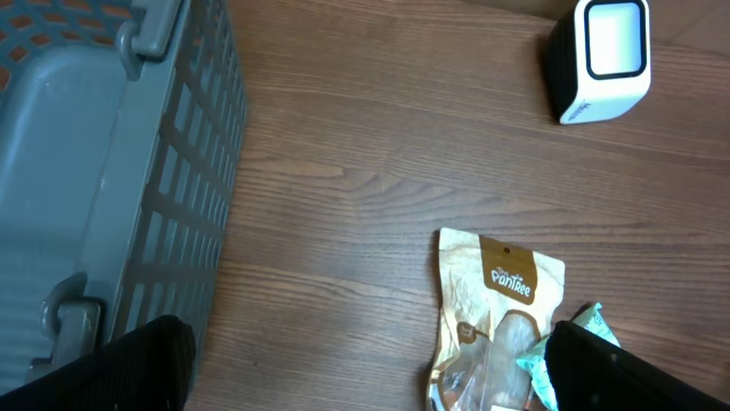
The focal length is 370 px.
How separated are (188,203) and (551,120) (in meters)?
0.42

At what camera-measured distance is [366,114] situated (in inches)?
17.27

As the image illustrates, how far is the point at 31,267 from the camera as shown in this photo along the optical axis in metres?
0.36

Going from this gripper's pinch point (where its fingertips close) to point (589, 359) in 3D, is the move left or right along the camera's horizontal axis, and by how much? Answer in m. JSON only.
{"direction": "right", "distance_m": 0.049}

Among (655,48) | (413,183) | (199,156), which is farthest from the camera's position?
(655,48)

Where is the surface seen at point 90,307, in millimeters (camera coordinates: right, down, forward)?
(-89, 32, 118)

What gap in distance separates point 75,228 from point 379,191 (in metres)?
0.32

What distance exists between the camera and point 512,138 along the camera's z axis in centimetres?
45.1

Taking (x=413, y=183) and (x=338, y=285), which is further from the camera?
(x=413, y=183)

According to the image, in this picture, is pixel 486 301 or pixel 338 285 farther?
pixel 338 285

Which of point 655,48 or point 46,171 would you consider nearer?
point 46,171

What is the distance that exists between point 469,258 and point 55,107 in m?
0.47

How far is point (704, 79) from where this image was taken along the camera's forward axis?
1.623 ft

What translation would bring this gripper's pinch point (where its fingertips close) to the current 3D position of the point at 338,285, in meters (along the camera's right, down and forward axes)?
(-0.030, 0.051, 0.301)

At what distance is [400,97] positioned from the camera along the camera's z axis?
17.62 inches

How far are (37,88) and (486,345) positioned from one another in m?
0.55

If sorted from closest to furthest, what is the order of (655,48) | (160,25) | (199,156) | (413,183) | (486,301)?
(160,25)
(199,156)
(486,301)
(413,183)
(655,48)

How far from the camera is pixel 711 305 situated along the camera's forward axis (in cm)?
43.2

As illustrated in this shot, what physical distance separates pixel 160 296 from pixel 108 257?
0.254 feet

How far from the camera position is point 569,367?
8.6cm

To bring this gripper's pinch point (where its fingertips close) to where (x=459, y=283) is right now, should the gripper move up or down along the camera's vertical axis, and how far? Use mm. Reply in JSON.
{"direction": "down", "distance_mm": 43}

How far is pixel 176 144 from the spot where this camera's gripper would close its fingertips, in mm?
156

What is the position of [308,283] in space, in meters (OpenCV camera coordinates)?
(-0.062, 0.081, 0.394)

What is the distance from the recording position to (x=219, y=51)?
256 millimetres

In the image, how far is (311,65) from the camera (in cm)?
44.5

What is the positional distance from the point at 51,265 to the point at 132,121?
0.33 m

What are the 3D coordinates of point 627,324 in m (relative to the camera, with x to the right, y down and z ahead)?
(0.298, 0.134, 0.418)
